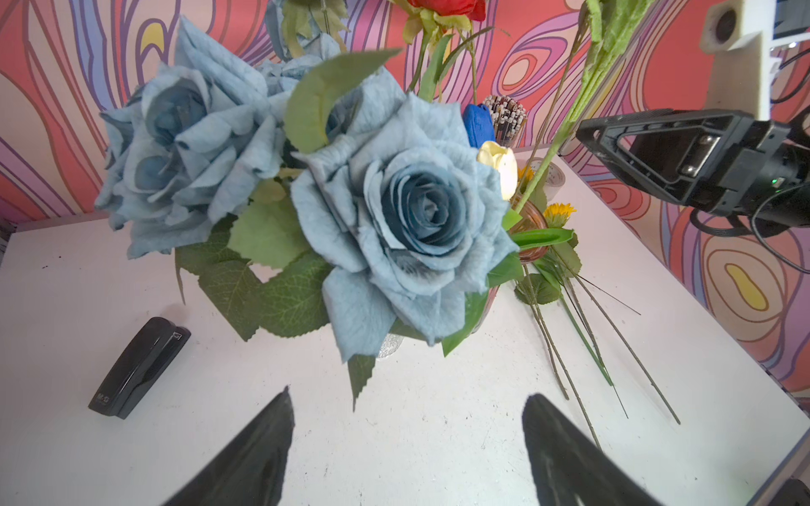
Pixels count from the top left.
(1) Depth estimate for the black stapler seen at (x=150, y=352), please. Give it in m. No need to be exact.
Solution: Roughly 0.33 metres.
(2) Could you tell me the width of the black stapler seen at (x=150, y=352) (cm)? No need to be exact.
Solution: I'd estimate 5 centimetres.
